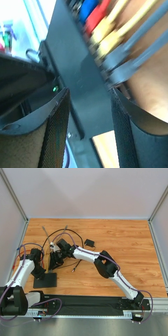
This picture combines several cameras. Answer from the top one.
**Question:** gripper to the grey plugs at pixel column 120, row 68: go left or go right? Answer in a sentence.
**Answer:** The grey plugs at pixel column 120, row 68 lies to the gripper's right.

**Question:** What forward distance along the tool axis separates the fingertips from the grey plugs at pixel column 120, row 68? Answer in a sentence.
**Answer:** The axial distance from the jaws to the grey plugs at pixel column 120, row 68 is 2.0 cm.

